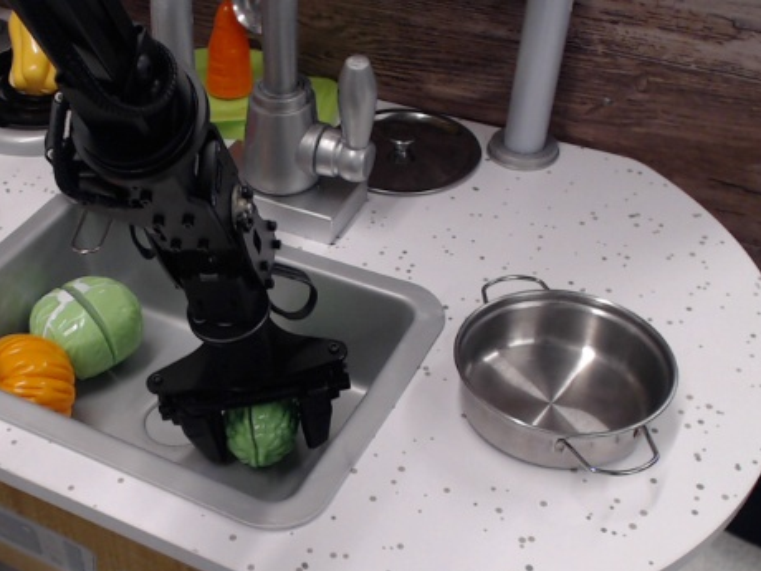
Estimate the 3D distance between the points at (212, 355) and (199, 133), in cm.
15.8
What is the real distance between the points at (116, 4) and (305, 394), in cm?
25.9
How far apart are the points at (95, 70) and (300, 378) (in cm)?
25.0
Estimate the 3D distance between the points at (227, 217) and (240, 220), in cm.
1.5
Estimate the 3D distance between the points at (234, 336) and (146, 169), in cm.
13.5
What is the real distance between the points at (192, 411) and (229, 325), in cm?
6.7
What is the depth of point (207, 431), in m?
0.527
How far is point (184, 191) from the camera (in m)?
0.365
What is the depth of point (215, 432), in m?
0.548
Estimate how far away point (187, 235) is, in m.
0.406
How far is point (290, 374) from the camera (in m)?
0.502
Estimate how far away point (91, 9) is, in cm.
27.6
